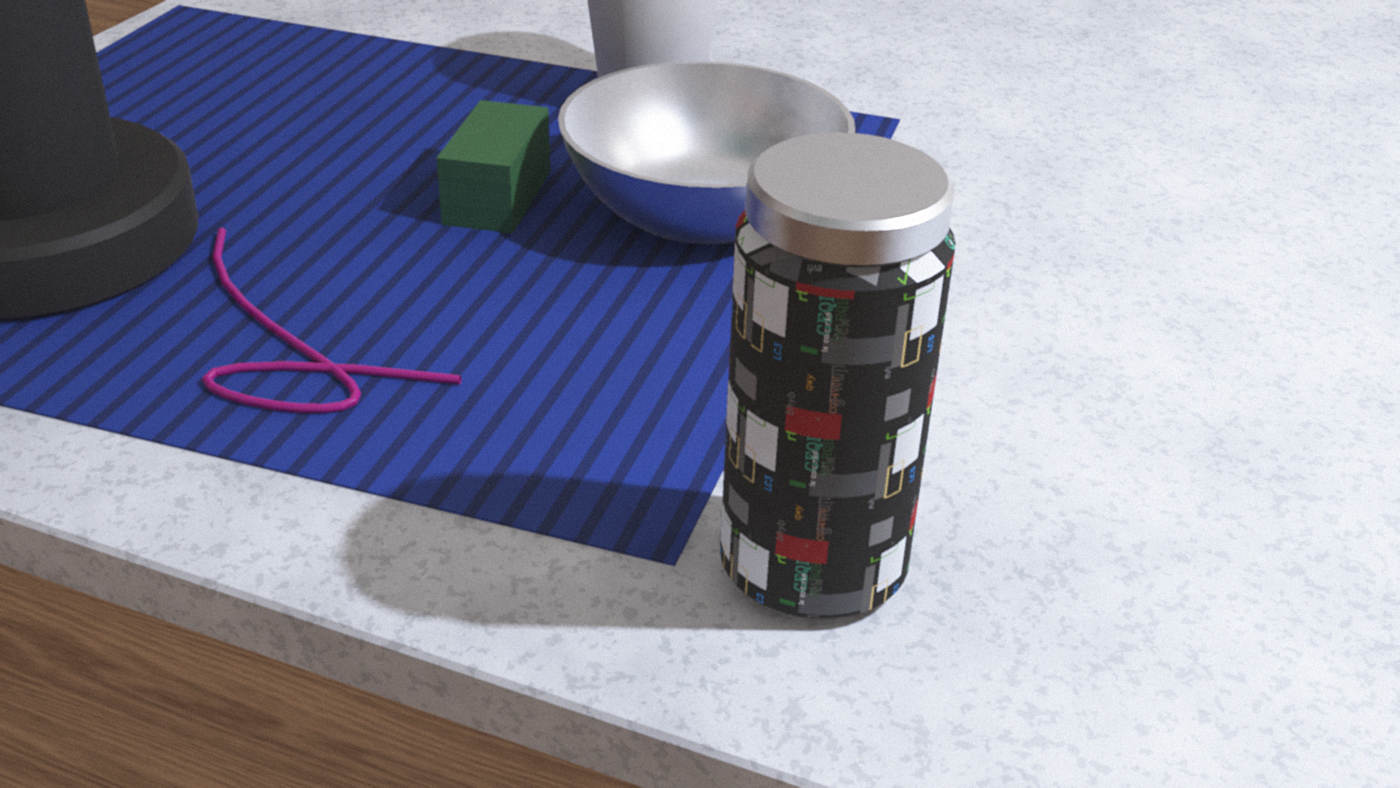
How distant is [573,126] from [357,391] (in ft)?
0.63

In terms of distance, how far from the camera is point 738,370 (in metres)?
0.47

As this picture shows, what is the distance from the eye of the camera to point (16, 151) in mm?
627

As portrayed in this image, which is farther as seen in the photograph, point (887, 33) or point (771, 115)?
point (887, 33)

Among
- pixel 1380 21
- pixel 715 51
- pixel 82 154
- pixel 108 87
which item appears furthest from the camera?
pixel 1380 21

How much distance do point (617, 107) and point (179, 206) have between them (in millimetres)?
217

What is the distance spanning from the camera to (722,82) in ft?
2.52

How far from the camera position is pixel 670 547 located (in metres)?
0.53

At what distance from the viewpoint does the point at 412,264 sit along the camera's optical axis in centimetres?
69.0

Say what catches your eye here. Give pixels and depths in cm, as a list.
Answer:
- jar (832, 369): 44.1 cm
- bowl (688, 139): 77.0 cm

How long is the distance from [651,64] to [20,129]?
299 millimetres

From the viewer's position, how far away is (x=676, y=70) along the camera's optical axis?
0.77 m

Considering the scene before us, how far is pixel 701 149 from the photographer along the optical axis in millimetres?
770

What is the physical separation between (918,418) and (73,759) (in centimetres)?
128.3

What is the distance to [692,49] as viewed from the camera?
31.34 inches

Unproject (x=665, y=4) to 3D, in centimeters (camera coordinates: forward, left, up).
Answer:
(77.0, 1.8, 20.1)

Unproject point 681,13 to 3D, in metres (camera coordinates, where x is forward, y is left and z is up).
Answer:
(0.777, 0.010, 0.198)

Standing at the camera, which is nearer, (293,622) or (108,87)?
(293,622)
